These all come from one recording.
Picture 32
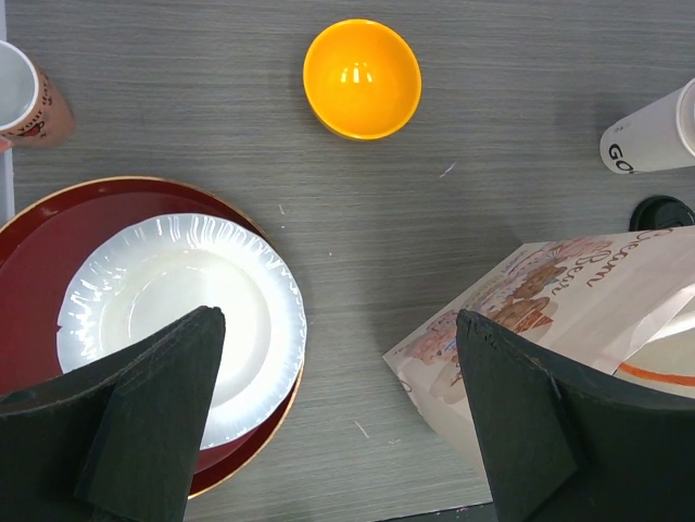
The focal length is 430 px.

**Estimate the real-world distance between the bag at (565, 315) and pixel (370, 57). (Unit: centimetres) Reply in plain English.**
The distance separating the bag at (565, 315) and pixel (370, 57) is roughly 30.3 cm.

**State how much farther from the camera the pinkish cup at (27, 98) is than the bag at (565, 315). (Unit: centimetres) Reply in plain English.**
The additional distance from the camera to the pinkish cup at (27, 98), beyond the bag at (565, 315), is 6.4 cm.

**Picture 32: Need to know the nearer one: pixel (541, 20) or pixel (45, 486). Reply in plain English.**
Of pixel (541, 20) and pixel (45, 486), the camera is closer to pixel (45, 486).

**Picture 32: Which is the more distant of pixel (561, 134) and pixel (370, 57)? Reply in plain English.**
Checking pixel (561, 134) against pixel (370, 57), the farther from the camera turns out to be pixel (561, 134).

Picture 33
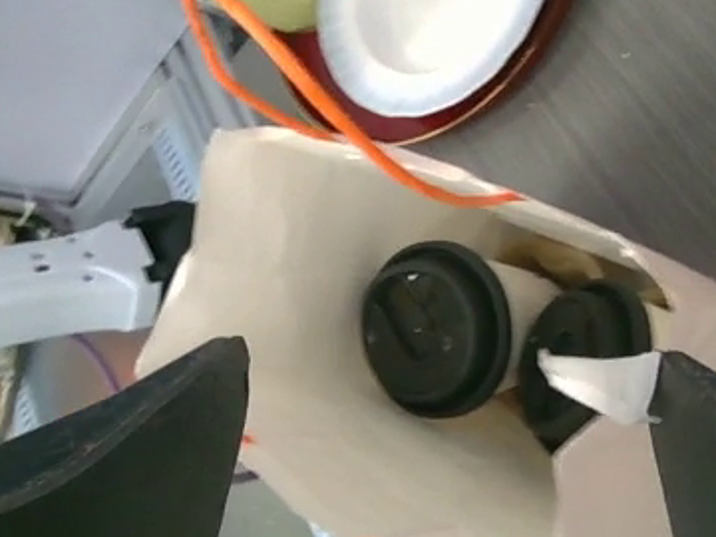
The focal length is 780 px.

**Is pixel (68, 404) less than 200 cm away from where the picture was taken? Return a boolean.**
True

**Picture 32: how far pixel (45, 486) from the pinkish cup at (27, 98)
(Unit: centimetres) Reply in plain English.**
In the real scene, pixel (45, 486) and the pinkish cup at (27, 98) are separated by 37.6 cm, point to point.

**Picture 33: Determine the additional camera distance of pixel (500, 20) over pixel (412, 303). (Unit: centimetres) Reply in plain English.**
The distance from the camera to pixel (500, 20) exceeds that to pixel (412, 303) by 13.1 cm.

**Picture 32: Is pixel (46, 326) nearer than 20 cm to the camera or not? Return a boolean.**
False

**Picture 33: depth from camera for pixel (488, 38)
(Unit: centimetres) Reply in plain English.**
Looking through the camera, pixel (488, 38) is about 52.0 cm away.

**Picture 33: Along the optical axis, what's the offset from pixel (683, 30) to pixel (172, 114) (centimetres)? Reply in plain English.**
With pixel (683, 30) set to zero depth, pixel (172, 114) sits at 35.9 cm.

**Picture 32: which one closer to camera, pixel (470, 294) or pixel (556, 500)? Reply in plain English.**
Of pixel (470, 294) and pixel (556, 500), the lower depth value goes to pixel (556, 500).

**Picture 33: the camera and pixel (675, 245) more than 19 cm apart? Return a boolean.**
True

